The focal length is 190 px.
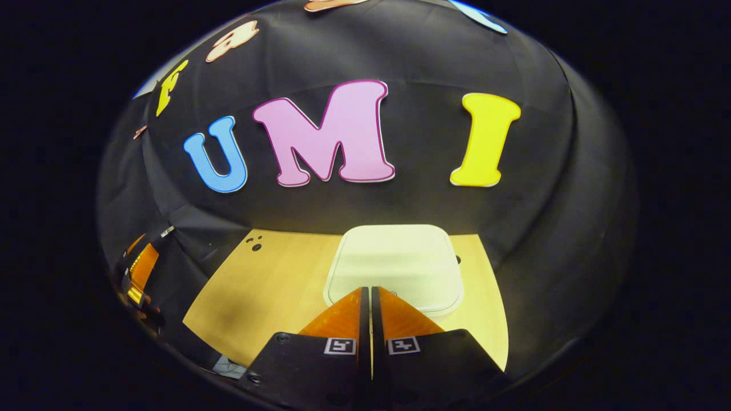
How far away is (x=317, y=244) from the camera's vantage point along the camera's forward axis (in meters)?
0.693

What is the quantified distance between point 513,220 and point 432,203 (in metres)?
0.331

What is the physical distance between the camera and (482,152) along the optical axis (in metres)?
0.353

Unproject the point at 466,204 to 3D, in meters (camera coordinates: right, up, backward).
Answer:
(0.294, 0.021, -0.479)

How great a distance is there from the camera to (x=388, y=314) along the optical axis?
0.100 meters

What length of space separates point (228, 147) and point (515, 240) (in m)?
1.057

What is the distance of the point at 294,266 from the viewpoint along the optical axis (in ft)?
1.957

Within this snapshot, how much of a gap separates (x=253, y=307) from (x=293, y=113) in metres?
0.646

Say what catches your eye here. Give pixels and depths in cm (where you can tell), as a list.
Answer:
- pale garbage bin (394, 262)
- wooden table (268, 285): 51.8 cm

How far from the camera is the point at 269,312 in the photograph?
421 mm

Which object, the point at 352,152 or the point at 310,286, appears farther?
the point at 310,286

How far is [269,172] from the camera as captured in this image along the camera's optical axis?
49.0 cm

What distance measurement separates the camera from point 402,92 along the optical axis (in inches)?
11.63

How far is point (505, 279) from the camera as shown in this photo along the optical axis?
536mm

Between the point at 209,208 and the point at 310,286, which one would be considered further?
the point at 209,208

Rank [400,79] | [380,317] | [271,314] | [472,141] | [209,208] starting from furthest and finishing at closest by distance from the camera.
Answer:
[209,208], [271,314], [472,141], [400,79], [380,317]

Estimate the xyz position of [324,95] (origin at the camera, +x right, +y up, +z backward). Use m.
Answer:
(-0.090, 0.283, -0.317)

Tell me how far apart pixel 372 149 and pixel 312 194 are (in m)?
0.244
